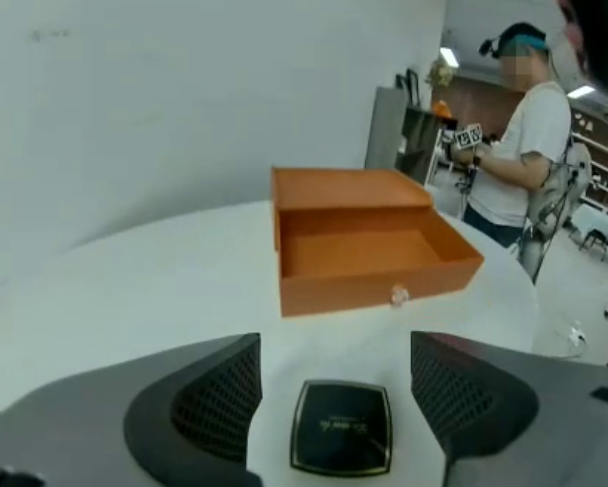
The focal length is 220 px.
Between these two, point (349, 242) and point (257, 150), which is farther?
point (257, 150)

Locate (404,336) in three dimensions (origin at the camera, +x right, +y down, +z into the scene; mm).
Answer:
(95, 93, 198)

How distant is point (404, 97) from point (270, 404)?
3.062 ft

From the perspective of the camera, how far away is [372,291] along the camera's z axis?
0.209 meters

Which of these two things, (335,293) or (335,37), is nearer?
(335,293)

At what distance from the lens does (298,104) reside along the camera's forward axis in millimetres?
513

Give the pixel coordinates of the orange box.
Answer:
(365, 241)

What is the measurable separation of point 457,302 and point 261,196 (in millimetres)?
484

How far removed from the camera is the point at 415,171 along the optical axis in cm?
132.2

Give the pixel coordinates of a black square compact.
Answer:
(340, 428)

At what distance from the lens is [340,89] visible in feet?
1.940

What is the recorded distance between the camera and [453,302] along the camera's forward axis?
0.228 meters

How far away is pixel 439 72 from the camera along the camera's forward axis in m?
0.838

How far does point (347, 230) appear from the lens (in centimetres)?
32.7

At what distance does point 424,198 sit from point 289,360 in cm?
29.2

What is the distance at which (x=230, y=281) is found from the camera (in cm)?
25.8

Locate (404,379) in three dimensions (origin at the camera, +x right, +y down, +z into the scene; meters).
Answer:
(0.080, 0.117, 0.162)

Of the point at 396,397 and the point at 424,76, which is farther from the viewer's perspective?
the point at 424,76

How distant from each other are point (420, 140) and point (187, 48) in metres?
1.256
